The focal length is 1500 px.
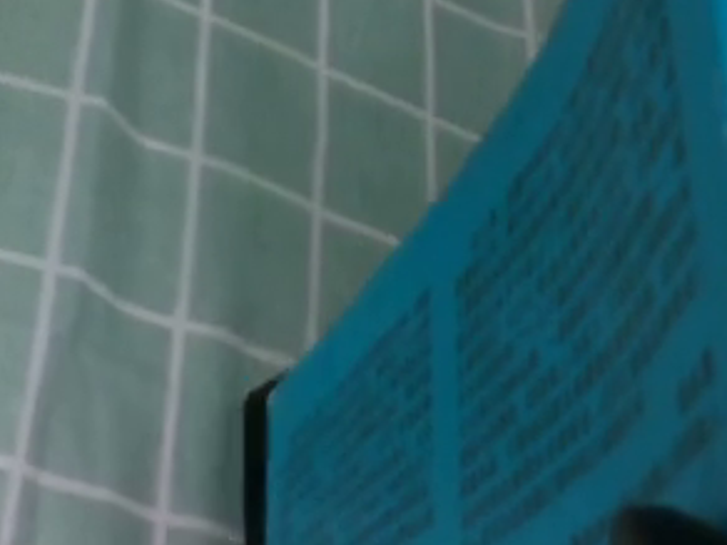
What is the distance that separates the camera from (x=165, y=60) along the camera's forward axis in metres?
0.37

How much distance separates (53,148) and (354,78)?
0.352ft

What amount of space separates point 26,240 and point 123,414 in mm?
43

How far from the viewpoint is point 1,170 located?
32.3 cm

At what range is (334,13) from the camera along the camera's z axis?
0.42 meters

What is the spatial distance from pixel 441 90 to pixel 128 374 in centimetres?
15.4

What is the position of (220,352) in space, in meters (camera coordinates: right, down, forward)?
(-0.033, 0.018, 0.343)

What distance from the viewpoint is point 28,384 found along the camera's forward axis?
1.006 feet

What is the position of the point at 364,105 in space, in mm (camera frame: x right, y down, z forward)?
(0, -46, 412)

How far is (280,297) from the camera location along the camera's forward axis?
1.189 feet

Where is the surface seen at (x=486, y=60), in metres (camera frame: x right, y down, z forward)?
(0.037, -0.064, 0.456)

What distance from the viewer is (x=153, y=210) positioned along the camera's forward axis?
348 millimetres

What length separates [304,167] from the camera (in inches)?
15.23

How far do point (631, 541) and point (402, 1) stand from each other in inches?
13.65

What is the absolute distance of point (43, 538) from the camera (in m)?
0.29

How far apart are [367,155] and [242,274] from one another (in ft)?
0.21

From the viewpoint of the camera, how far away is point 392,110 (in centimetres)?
41.9
